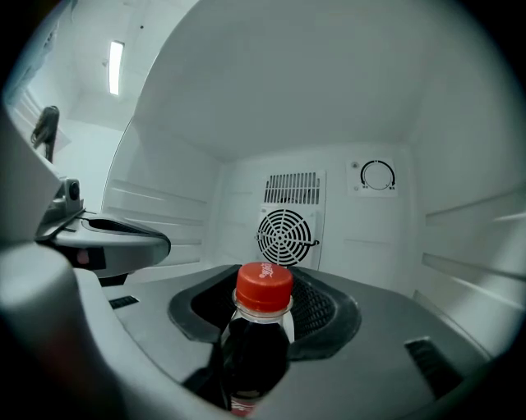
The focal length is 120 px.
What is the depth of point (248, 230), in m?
0.223
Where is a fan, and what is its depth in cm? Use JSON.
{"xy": [283, 232], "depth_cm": 18.7}
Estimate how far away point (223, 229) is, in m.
0.257
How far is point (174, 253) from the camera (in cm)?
21.4
